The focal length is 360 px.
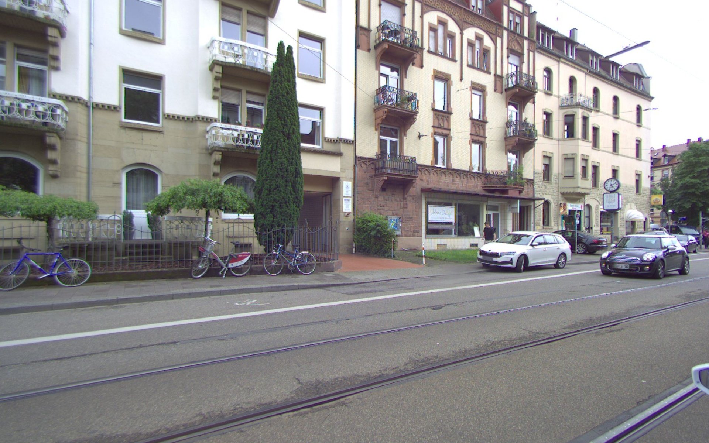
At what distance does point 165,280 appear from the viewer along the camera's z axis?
9.15 metres

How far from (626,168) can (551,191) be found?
14.1m

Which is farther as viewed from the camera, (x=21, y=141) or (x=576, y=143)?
(x=576, y=143)

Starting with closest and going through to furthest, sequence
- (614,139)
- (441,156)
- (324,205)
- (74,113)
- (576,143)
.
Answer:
(74,113) → (324,205) → (441,156) → (576,143) → (614,139)

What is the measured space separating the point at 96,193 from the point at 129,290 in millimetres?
8085

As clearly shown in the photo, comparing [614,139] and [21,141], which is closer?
[21,141]

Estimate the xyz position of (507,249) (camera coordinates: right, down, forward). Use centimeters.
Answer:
(570, 91, 1376)

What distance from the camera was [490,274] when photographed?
1212 centimetres

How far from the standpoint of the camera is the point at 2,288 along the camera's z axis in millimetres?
7698

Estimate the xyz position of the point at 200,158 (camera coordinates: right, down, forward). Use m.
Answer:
(-6.64, -2.67, 15.40)

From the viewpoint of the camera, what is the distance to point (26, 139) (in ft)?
40.9

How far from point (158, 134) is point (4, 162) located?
304 inches

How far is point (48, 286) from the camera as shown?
315 inches

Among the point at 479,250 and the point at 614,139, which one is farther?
the point at 614,139

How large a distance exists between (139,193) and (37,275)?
7678 mm

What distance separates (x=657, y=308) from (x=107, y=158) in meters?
17.3

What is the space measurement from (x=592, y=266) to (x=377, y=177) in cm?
1074

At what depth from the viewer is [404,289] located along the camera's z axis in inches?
351

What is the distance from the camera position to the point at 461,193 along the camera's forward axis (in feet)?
79.3

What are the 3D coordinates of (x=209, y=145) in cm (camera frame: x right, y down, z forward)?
(-605, -310, 1485)

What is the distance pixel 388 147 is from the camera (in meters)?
25.3

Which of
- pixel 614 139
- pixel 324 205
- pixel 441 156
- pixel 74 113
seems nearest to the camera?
pixel 74 113

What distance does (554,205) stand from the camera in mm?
30120
